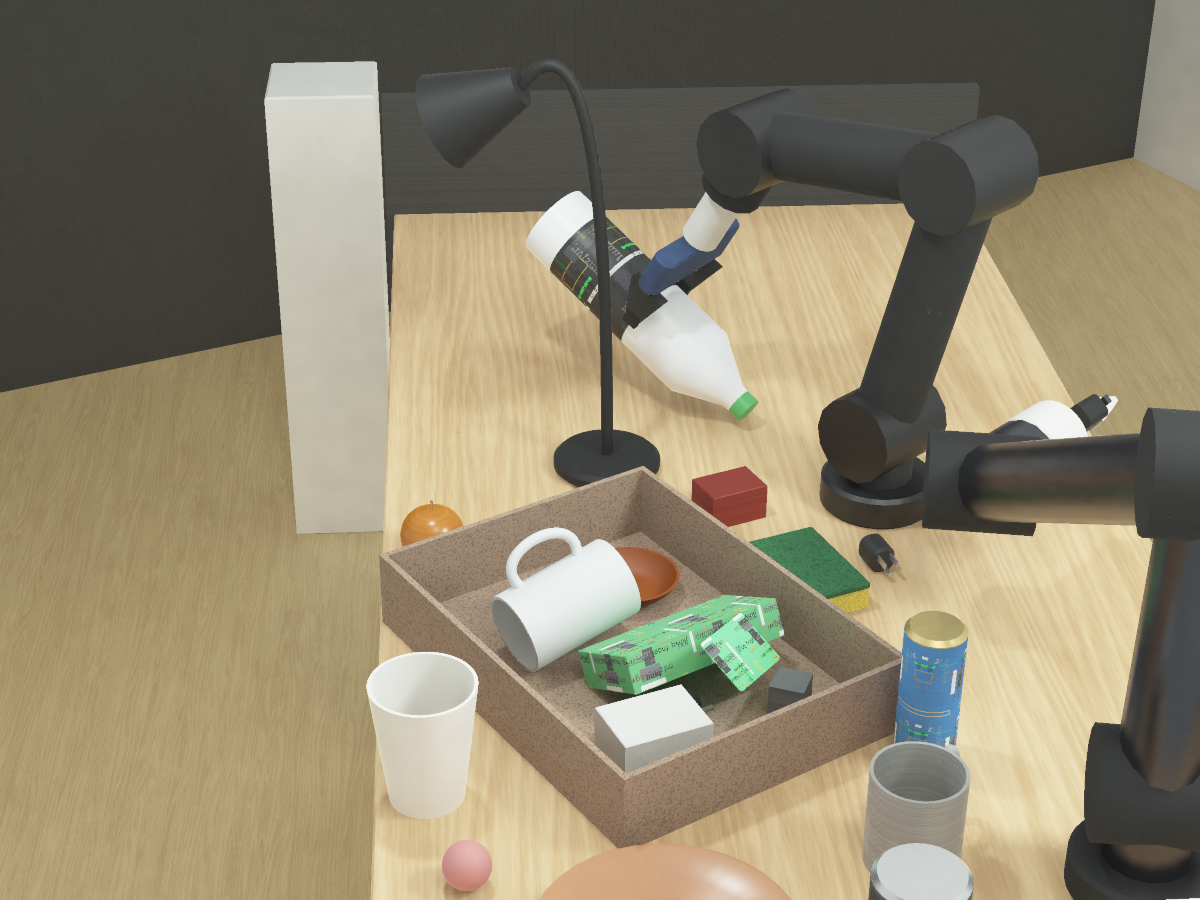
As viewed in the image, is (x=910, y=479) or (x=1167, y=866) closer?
(x=1167, y=866)

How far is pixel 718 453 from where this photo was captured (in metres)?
2.28

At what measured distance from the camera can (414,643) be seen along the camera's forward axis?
194.5cm

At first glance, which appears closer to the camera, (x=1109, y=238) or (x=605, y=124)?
(x=605, y=124)

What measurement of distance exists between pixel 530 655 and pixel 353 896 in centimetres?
125.2

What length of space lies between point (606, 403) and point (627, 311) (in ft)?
0.45

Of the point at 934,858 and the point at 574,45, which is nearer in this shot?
the point at 934,858

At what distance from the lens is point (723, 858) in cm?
167.3

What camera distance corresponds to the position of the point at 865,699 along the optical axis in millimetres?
1805

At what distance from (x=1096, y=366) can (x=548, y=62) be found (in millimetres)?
2753

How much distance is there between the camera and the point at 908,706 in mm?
1777

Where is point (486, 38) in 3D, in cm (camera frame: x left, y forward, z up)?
(24.5, 455.9, 89.0)

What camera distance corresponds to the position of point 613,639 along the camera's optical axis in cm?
190.5

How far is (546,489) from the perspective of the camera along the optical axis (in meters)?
2.21

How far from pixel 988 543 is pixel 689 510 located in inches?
12.48

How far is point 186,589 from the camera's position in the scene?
3.76 m

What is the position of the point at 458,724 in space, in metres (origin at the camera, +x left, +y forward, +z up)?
(0.114, 1.697, -0.221)
